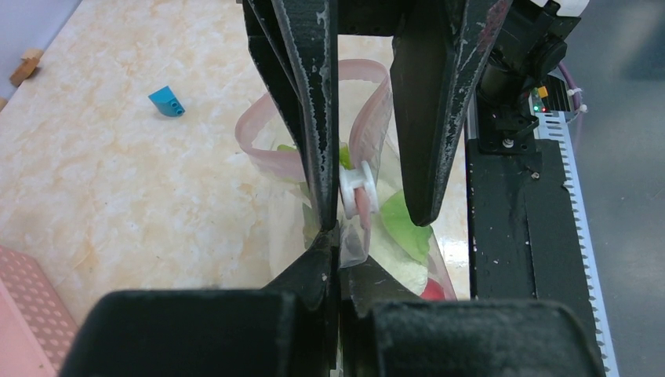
At what distance from the camera does the point at 26,236 appear? Give it in centimeters.
42.6cm

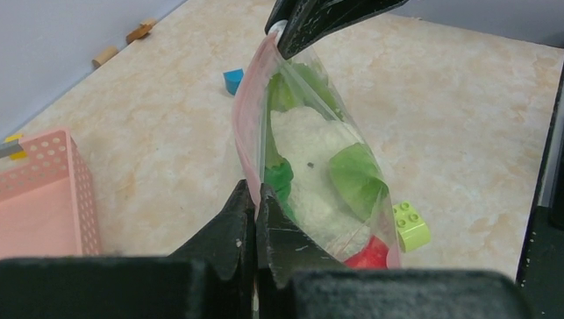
At what distance from the camera does the point at 9,109 appear? Give it in centimeters.
59.8cm

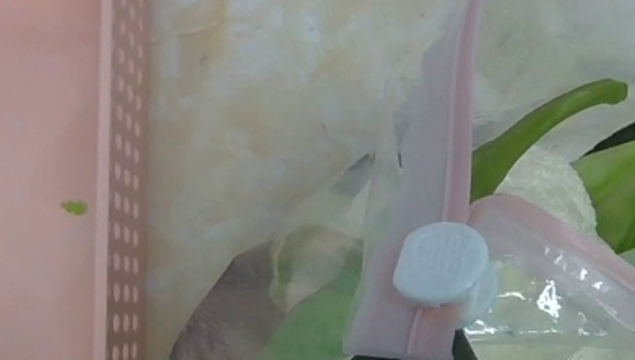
At what distance from the camera does the point at 317,7 appear? Give it in centimeters.
43.2cm

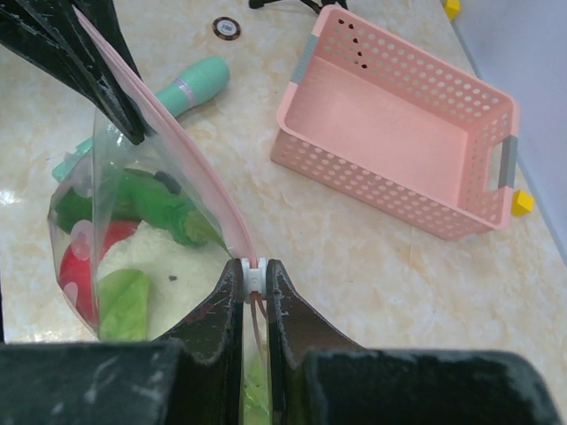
At what distance from the camera does the point at 442,312 appear? Give it in centimeters.
48.4cm

